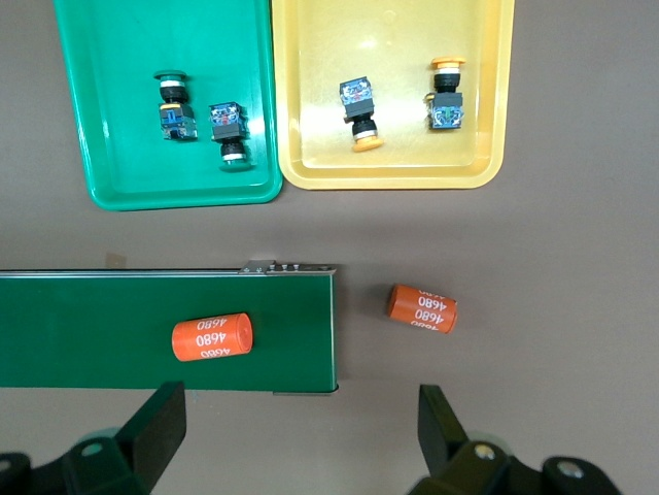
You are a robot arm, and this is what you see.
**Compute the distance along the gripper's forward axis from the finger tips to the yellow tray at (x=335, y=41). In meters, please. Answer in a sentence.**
In the pointing direction, the distance still to close between the jaws and the yellow tray at (x=335, y=41) is 0.343 m.

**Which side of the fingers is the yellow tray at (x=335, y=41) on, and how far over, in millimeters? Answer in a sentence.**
To line the gripper up with the yellow tray at (x=335, y=41), it needs to move 18 mm to the right.

